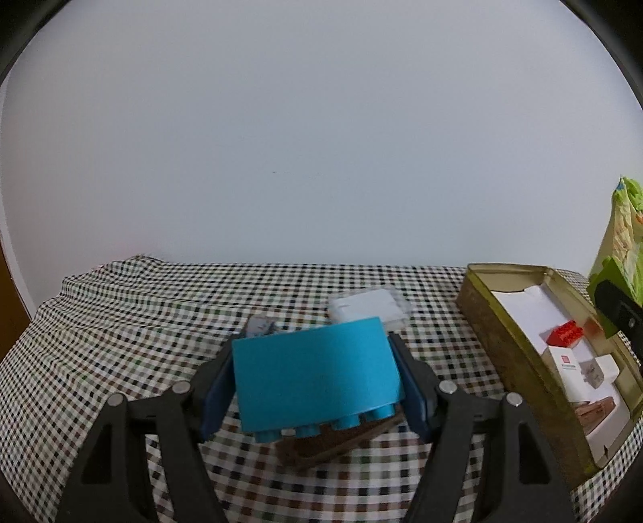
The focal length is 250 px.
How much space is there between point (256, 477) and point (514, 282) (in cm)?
37.0

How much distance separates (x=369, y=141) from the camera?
28.0 centimetres

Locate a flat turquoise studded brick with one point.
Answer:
(314, 378)

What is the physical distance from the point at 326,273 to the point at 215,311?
0.15m

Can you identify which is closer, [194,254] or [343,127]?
[343,127]

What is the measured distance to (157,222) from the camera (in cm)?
35.1

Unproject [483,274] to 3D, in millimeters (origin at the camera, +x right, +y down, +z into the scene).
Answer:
(210, 5, 258)

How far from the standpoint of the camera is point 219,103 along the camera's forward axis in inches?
10.33

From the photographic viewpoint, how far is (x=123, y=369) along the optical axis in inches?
6.67

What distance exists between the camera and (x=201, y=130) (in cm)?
28.1

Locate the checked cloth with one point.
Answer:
(120, 322)

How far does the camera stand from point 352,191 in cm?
31.6

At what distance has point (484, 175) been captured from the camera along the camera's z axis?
28.1 cm

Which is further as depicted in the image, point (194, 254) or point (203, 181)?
point (194, 254)

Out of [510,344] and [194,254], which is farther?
[194,254]

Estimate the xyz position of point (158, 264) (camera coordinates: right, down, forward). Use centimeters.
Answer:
(-26.7, -1.1, 35.7)

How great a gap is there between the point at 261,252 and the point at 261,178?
11.1 centimetres

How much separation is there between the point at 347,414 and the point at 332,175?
29.0 cm

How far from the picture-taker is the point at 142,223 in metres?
0.35
